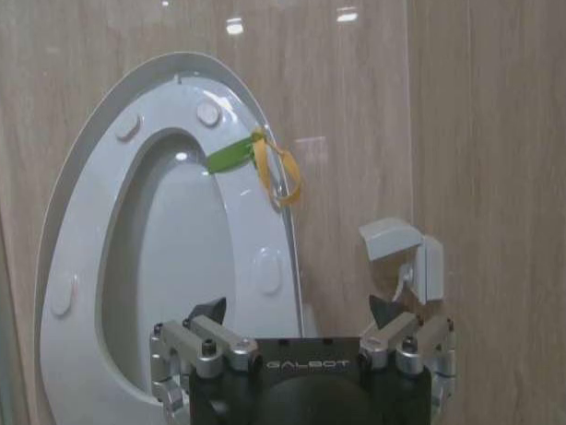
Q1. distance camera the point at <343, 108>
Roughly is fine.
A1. I'd say 27 in.

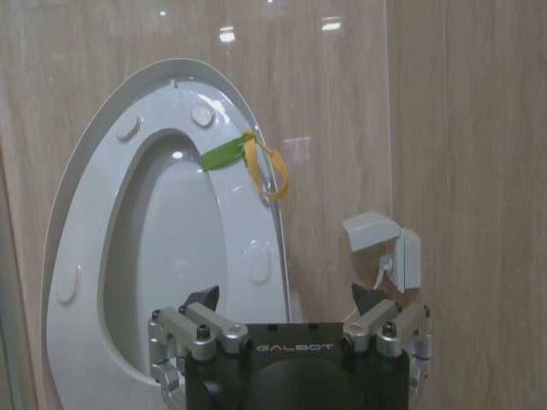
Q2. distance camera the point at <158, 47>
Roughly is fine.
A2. I'd say 28 in.

